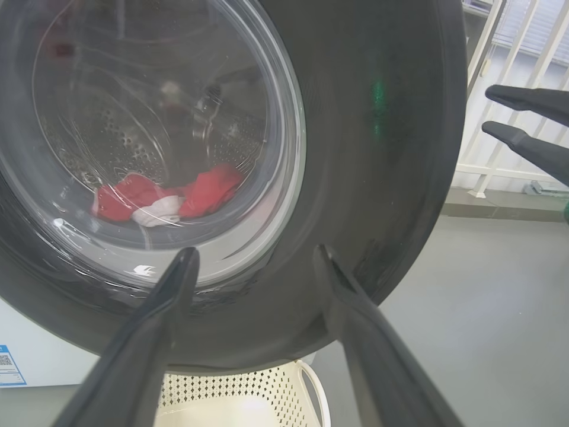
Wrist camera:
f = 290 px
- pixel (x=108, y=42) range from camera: 290 mm
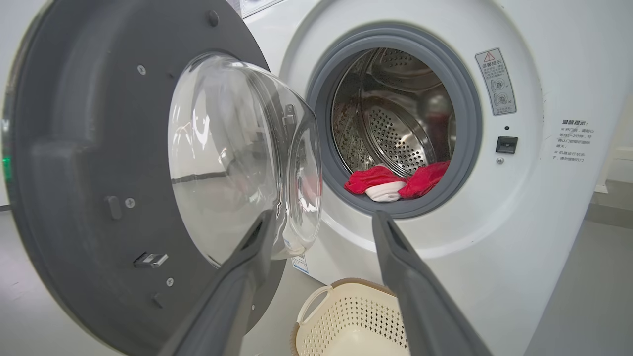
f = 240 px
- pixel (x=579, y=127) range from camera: 246 mm
